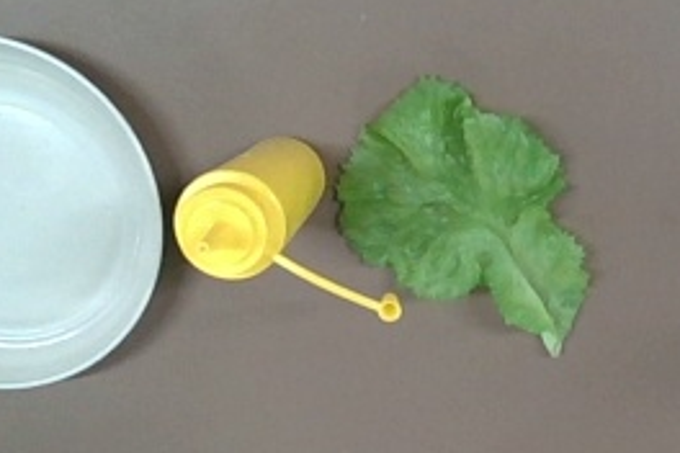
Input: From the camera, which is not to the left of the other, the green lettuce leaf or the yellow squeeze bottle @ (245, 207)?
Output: the green lettuce leaf
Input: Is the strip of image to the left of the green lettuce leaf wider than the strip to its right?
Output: yes
